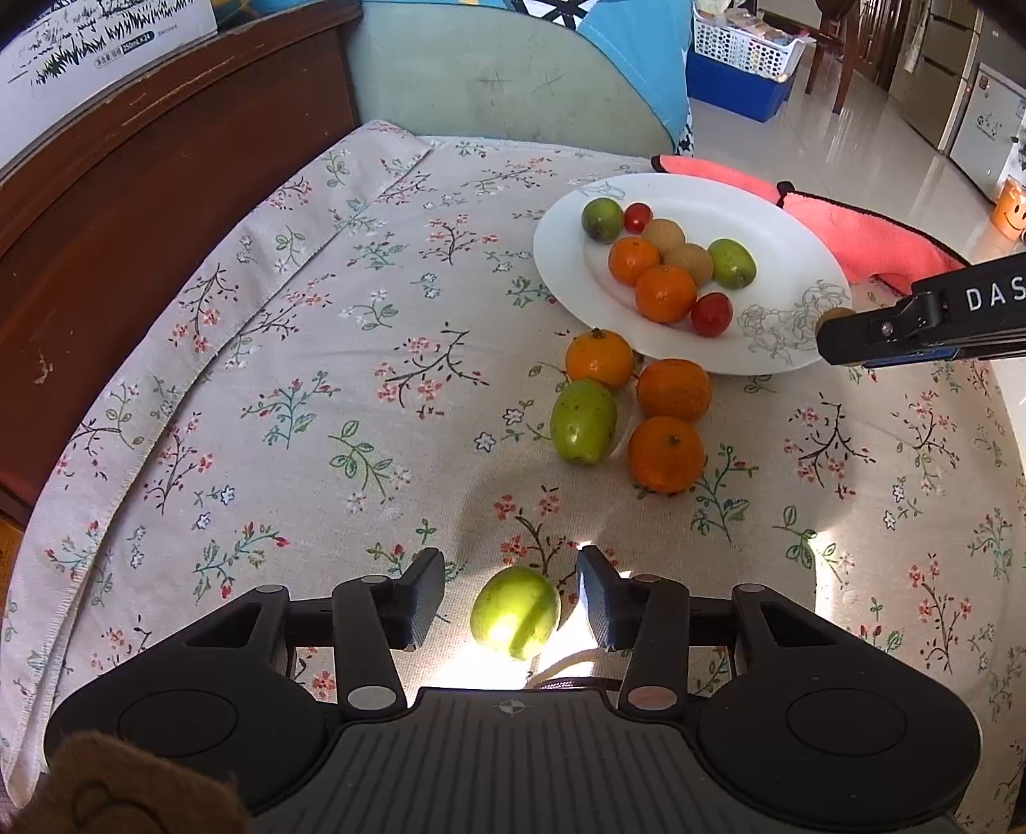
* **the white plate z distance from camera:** 27.3cm.
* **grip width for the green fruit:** 2.8cm.
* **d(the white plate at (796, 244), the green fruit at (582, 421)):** 23.0cm.
